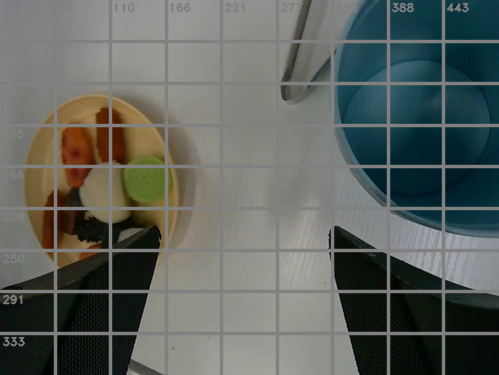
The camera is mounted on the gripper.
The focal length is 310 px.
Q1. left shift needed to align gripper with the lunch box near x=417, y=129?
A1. no

